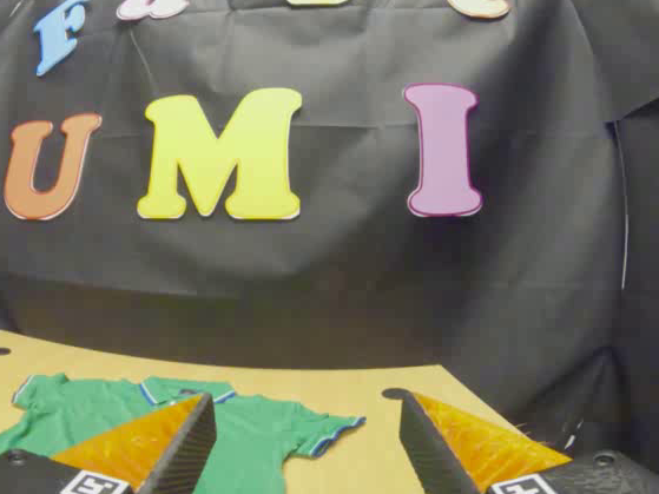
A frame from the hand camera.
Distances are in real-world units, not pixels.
The distance separating pixel [64, 203] and pixel [342, 166] is roughly 65 cm.
Pixel [441, 109] appears at a camera distance of 69 cm.
The actual distance between pixel [301, 434] and pixel [282, 307] is close to 32 cm.
